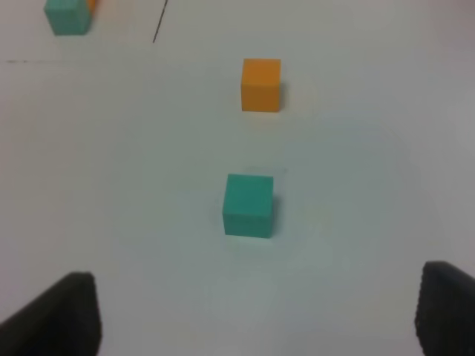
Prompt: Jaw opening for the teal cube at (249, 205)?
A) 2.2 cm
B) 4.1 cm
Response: B)

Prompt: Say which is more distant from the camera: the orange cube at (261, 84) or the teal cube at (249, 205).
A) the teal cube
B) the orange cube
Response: B)

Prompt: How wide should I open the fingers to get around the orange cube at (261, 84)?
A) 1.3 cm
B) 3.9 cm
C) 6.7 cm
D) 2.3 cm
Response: B)

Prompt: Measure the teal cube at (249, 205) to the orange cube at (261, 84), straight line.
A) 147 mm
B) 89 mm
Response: A)

